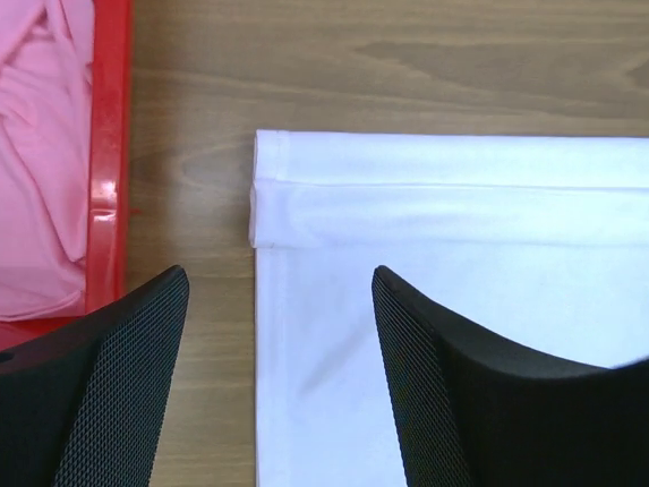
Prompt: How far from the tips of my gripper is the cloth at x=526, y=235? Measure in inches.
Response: I'd put it at 8.2 inches.

